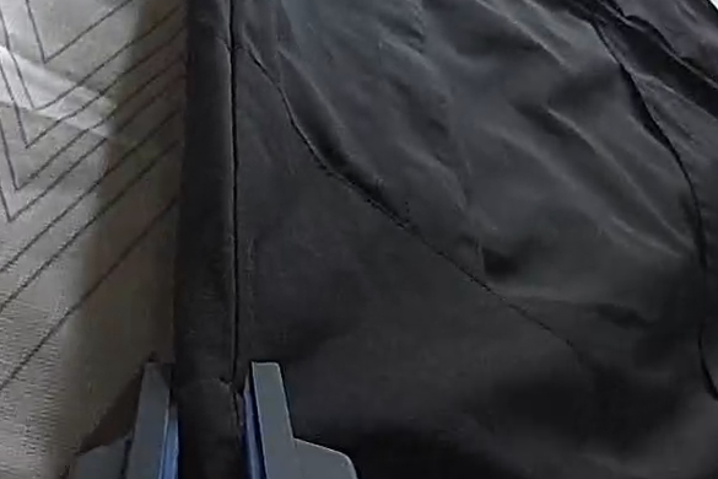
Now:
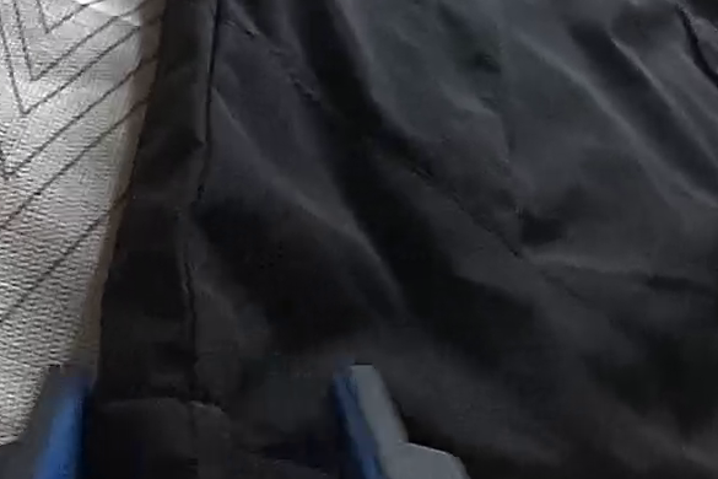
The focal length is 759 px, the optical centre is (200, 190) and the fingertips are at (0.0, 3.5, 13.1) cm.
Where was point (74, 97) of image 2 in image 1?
[51, 203]
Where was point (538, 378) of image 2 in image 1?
[498, 400]
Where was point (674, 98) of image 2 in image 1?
[614, 157]
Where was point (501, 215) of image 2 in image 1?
[464, 252]
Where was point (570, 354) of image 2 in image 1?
[528, 378]
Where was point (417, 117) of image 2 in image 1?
[383, 167]
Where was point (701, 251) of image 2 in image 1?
[648, 289]
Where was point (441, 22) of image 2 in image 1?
[393, 90]
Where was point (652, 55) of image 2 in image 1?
[592, 119]
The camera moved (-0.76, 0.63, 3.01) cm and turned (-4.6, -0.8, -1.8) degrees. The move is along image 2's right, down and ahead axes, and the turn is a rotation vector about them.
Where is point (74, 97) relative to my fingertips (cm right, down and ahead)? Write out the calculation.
Match in image 1: (51, 203)
Lens distortion: small
Corrected for the turn = (51, 203) rotated by (4.6, 0.8, 1.8) degrees = (62, 138)
Disparity in y = 138 - 97 = 41 px
Pixels from centre = 138 - 190 = -52 px
Depth = (focal length * move down - pixels from centre * move ahead) / disparity = (759 * 0.63 - (-52) * 3.01) / 41 = (478.17 - (-156.52)) / 41 = 634.69 / 41 = 15.5 cm
Right of the camera = (x - centre x) * depth / focal length = (74 - 200) * 15.5 / 759 = -2.6 cm
Down from the camera = (y - centre y) * depth / focal length = (97 - 190) * 15.5 / 759 = -1.9 cm
Offset = (right, down, depth) - fingertips = (-2.6, -1.9, 15.5) - (0.0, 3.5, 13.1) = (-2.6, -5.4, 2.4) cm
Between the fingers? no
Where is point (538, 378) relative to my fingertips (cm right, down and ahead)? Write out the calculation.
Match in image 1: (498, 400)
Lens distortion: too large to triangulate
Depth ~ 16.3 cm
Right of the camera ~ 8.0 cm
Down from the camera ~ 4.4 cm
Offset = (right, down, depth) - fingertips = (8.0, 4.4, 16.3) - (0.0, 3.5, 13.1) = (8.0, 0.9, 3.2) cm
Between the fingers? no
